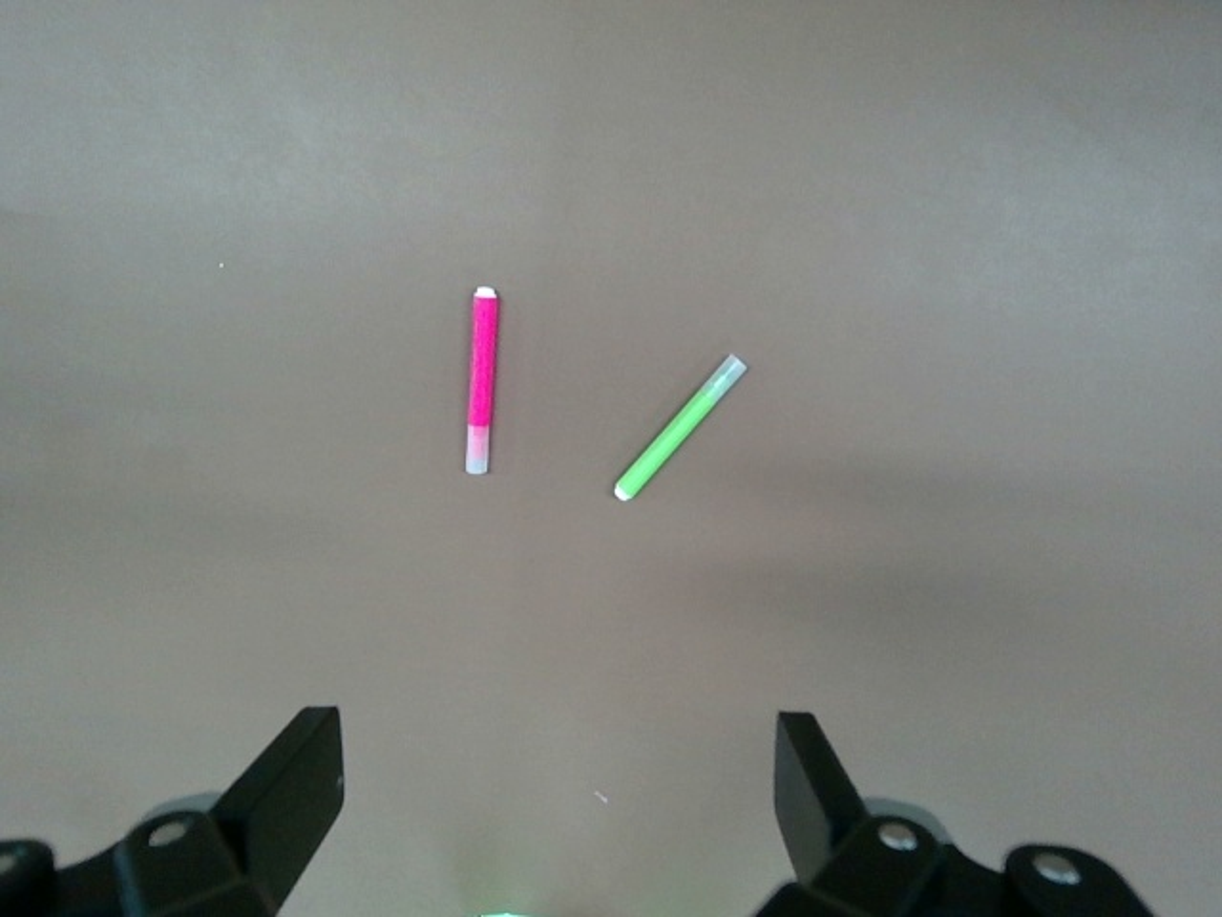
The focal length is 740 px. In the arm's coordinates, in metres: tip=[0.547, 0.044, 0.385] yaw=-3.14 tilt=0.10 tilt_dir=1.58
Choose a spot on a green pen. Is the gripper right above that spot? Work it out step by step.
Green pen: at (694, 411)
Going straight down, the gripper lands at: (595, 431)
Error right in the image ≈ 0.071 m
Error up in the image ≈ 0.016 m
Image right, in the arm's axes = (cos(yaw), sin(yaw)) = (cos(-3.14), sin(-3.14)) = (-1.000, -0.002)
Image up, in the arm's axes = (-sin(yaw), cos(yaw)) = (0.002, -1.000)
Move = error right × image right + error up × image up = 0.071 × (-1.000, -0.002) + 0.016 × (0.002, -1.000) = (-0.071, -0.016) m
Target = tip + move = (0.547, 0.044) + (-0.071, -0.016) = (0.476, 0.028) m
Distance to move = √((-0.071)² + (-0.016)²) = 0.073 m
Lined up (within 0.02 m)? 0.073 ≥ 0.02, so no
